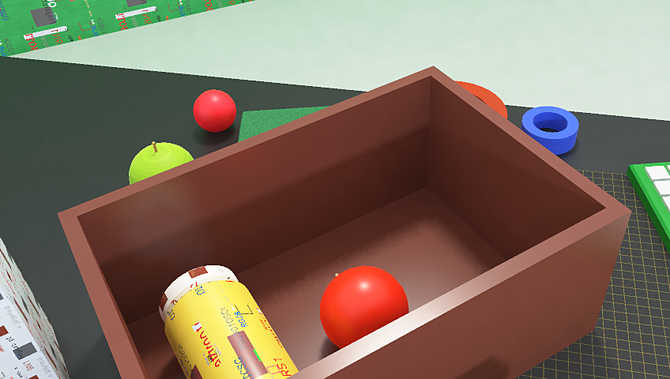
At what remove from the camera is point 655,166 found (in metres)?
0.59

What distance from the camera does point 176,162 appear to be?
583 mm

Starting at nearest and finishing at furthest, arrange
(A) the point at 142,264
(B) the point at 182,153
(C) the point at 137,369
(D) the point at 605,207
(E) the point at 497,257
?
(C) the point at 137,369
(D) the point at 605,207
(A) the point at 142,264
(E) the point at 497,257
(B) the point at 182,153

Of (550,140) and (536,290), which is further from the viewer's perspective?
(550,140)

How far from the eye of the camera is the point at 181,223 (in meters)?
0.48

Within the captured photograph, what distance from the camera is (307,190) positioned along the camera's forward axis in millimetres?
532

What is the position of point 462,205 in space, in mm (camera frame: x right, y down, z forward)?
(106, 14, 564)

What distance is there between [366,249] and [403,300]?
4.08 inches

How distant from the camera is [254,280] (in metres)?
0.54

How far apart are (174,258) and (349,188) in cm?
15.1

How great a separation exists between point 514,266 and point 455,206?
0.20 m

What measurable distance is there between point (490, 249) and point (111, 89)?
468mm

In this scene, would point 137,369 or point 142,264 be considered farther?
point 142,264

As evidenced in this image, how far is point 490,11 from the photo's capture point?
2.61 m

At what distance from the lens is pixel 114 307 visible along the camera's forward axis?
1.242 ft

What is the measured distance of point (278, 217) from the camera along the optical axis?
0.53 meters

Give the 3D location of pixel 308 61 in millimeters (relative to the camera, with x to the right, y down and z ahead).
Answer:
(-95, -458, 2428)
